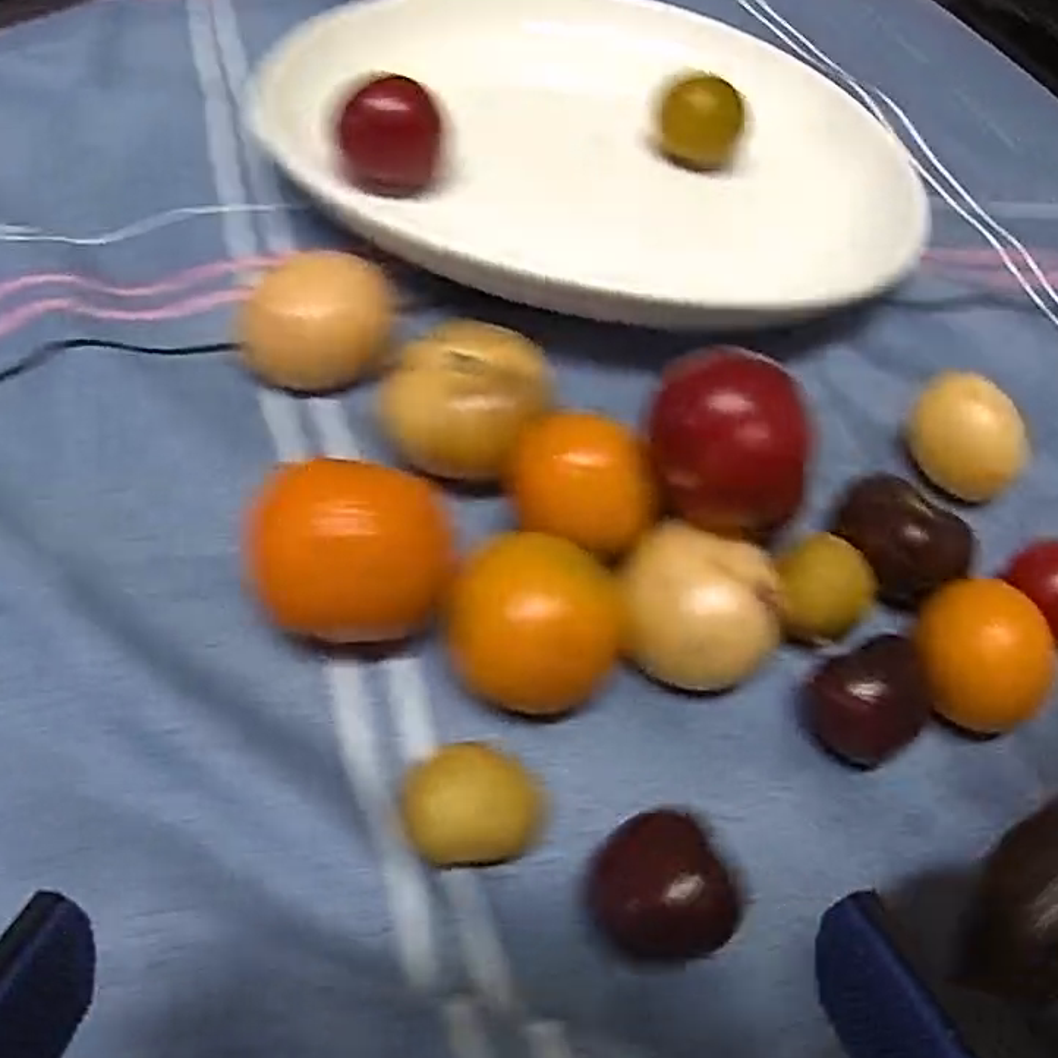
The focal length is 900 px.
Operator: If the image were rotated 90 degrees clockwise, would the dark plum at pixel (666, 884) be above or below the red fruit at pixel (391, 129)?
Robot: below
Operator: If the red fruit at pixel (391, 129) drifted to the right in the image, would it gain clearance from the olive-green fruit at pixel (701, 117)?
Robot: no
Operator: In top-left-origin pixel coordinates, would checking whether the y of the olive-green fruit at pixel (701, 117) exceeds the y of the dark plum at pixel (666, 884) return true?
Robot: no
